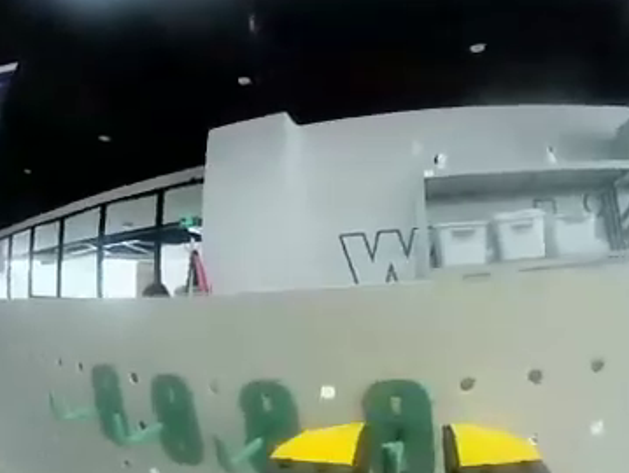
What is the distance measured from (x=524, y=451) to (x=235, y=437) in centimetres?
12.0

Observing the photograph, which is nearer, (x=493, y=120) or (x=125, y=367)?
(x=125, y=367)

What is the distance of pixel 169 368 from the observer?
6.07 inches

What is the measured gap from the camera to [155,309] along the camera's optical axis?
0.161 m

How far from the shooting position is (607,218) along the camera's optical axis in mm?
2060

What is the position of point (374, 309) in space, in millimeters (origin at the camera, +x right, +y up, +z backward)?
(22, -27, -136)

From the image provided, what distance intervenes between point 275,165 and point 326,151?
16.61 inches

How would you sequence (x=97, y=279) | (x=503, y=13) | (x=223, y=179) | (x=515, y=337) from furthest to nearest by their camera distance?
(x=97, y=279)
(x=223, y=179)
(x=503, y=13)
(x=515, y=337)

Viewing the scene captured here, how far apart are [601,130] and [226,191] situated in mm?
3064

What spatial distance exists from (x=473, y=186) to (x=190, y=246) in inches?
113.97

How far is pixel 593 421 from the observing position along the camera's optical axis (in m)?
0.100

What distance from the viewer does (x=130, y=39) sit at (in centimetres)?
198.8

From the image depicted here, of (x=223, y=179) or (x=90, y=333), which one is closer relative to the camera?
(x=90, y=333)

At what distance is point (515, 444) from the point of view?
0.119 meters

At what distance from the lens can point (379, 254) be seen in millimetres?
2657

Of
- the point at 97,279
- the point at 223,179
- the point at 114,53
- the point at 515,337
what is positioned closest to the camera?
the point at 515,337

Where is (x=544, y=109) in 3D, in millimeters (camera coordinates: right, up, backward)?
(1746, 1044, -2391)

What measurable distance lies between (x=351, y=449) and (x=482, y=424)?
63mm

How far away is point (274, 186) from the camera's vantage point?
281.6 centimetres

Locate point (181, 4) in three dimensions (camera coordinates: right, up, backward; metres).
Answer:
(-0.868, 1.342, -1.784)

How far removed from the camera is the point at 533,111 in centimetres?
242.0

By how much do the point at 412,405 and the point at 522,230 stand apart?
1.913m

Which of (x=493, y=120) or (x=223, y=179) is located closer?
(x=493, y=120)
